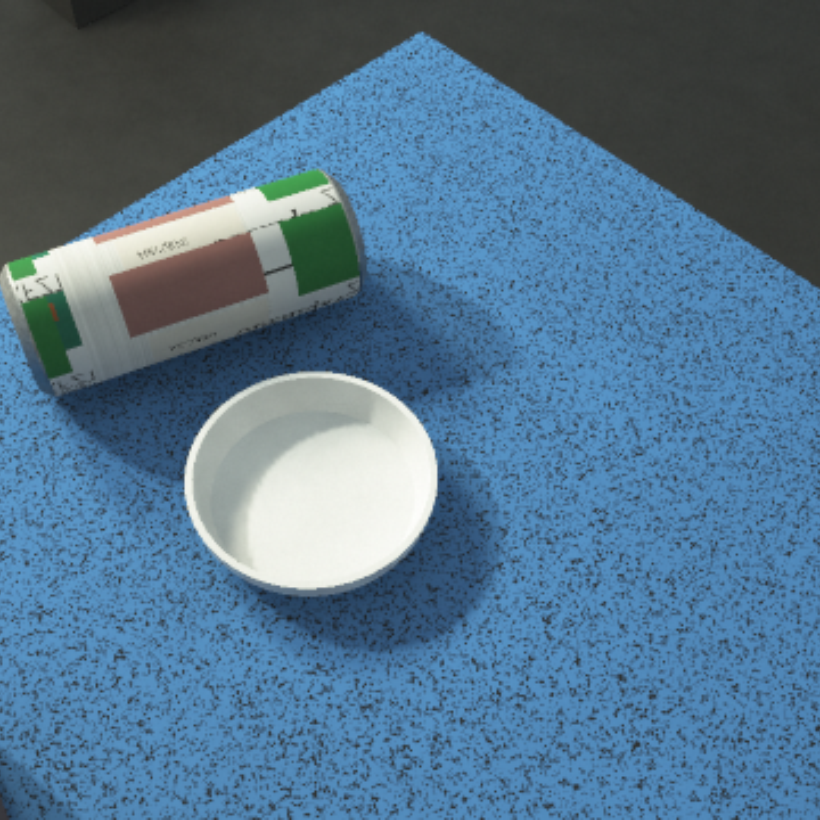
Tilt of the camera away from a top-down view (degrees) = 35
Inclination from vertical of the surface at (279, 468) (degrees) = 90
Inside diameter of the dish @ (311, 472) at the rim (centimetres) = 8.5
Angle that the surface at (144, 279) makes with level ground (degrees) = 30
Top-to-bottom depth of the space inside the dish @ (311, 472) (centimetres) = 1.5
